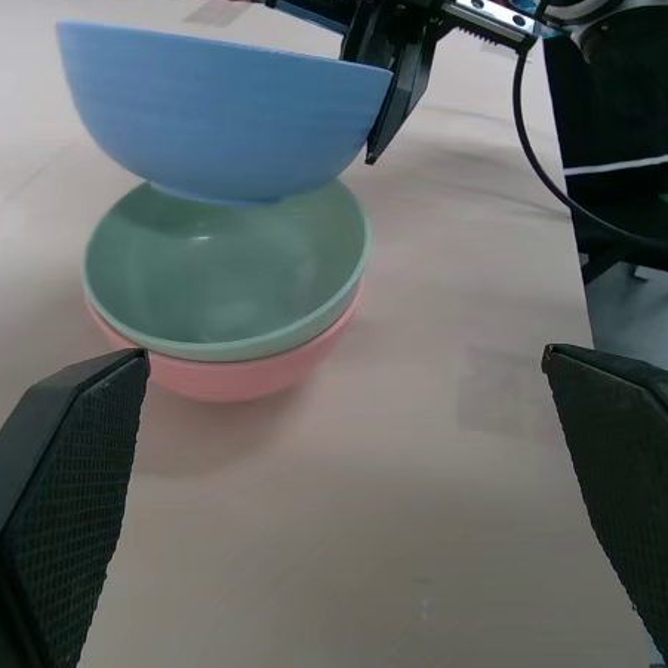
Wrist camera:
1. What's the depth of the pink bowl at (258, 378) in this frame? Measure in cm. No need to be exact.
23 cm.
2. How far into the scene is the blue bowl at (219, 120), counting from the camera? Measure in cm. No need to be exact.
20 cm.
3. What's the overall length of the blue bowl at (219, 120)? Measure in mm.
111 mm.
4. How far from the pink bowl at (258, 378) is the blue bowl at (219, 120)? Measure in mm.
98 mm.
